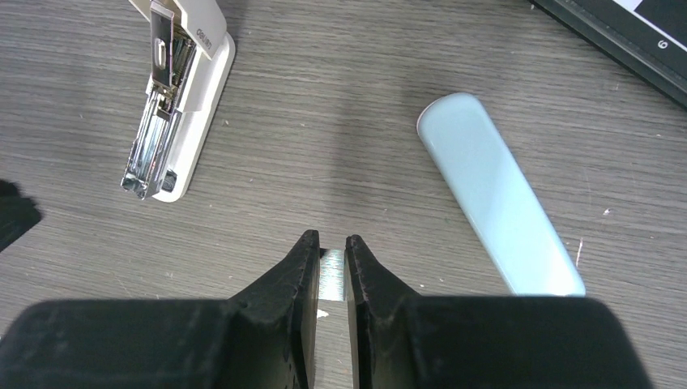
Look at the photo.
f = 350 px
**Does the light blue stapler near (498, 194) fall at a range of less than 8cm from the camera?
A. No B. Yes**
A. No

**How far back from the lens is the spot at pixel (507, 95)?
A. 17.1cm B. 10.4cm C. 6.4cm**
A. 17.1cm

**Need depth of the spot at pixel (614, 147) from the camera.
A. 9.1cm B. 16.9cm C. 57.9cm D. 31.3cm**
B. 16.9cm

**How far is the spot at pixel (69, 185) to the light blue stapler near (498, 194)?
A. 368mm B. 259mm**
B. 259mm

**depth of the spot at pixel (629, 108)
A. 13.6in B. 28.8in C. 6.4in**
C. 6.4in

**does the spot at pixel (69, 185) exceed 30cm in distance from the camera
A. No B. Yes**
A. No

